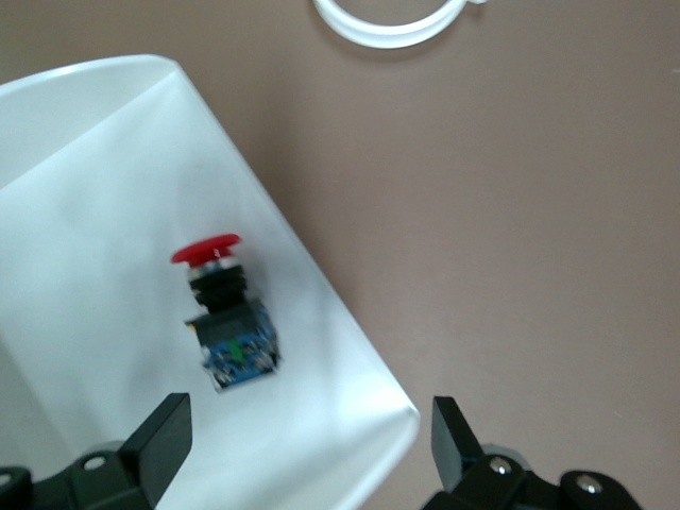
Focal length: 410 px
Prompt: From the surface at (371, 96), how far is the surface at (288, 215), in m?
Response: Around 0.141 m

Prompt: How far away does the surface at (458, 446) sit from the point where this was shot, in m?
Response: Around 0.115 m

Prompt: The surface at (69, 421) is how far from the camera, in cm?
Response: Around 25.3 cm

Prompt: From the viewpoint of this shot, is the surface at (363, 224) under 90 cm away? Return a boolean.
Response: True

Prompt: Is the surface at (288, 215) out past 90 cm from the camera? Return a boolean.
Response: False

